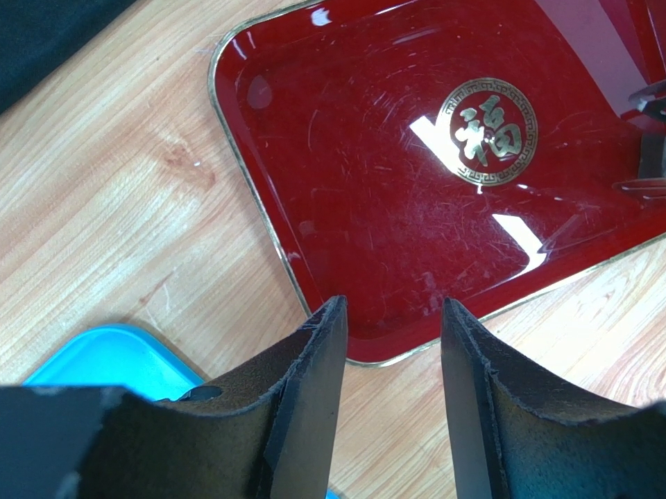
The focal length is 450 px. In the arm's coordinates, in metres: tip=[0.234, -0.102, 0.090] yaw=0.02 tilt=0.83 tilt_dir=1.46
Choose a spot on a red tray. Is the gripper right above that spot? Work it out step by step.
Red tray: at (383, 208)
Going straight down, the gripper lands at: (370, 281)
Error right in the image ≈ 0.007 m
Error up in the image ≈ 0.037 m
Image right, in the arm's axes = (cos(yaw), sin(yaw)) = (cos(0.02), sin(0.02)) = (1.000, 0.020)
Image up, in the arm's axes = (-sin(yaw), cos(yaw)) = (-0.020, 1.000)
Move = error right × image right + error up × image up = 0.007 × (1.000, 0.020) + 0.037 × (-0.020, 1.000) = (0.006, 0.037) m
New position = tip + move = (0.234, -0.102) + (0.006, 0.037) = (0.240, -0.065) m
Length of the move = √(0.006² + 0.037²) = 0.037 m
Lined up (within 0.02 m)? 0.037 ≥ 0.02, so no
